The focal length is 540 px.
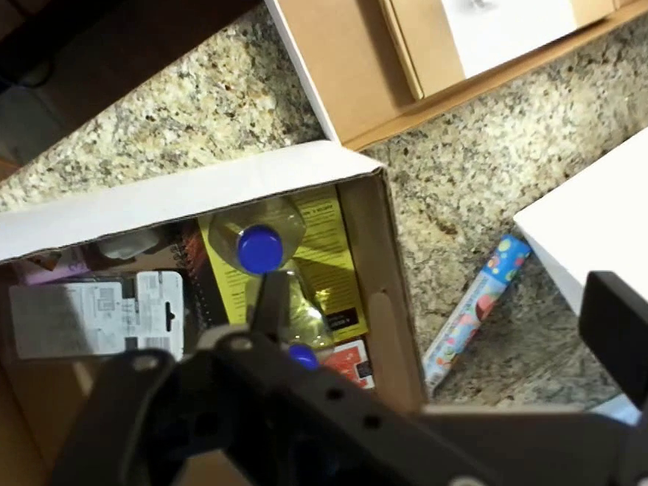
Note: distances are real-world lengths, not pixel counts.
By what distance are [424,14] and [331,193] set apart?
0.643ft

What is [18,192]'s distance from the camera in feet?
1.756

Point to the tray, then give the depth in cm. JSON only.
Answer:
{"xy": [343, 49], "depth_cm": 54.3}

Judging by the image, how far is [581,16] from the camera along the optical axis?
1.792 feet

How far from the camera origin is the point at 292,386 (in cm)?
9.6

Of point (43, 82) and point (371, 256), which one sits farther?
point (43, 82)

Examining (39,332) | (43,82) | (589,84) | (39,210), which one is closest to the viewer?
(39,210)

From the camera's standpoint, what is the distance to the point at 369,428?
85 millimetres

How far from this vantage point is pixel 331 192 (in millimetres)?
533

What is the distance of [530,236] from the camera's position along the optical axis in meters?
0.550

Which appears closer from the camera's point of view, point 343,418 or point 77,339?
point 343,418

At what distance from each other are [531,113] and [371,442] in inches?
23.23

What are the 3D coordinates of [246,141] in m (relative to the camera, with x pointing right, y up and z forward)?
(-0.079, 0.104, 0.556)

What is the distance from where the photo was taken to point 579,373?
56.4 cm

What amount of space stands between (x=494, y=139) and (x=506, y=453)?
557mm

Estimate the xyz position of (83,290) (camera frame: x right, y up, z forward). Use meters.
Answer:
(-0.238, -0.048, 0.543)

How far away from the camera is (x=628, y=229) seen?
0.461 meters

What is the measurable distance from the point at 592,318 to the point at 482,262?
49.6 centimetres
